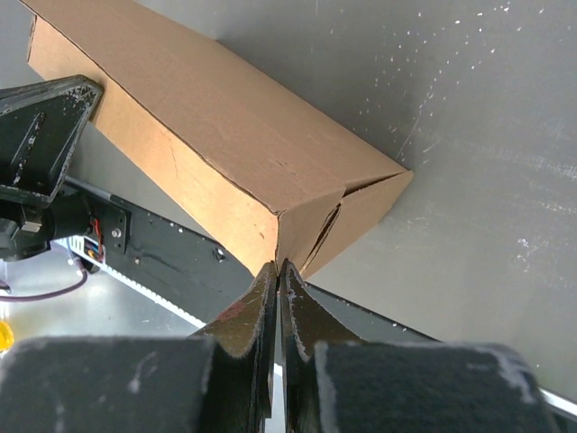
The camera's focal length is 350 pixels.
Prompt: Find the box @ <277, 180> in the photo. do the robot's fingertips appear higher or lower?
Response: lower

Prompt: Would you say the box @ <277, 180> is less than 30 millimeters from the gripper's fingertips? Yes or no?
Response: no

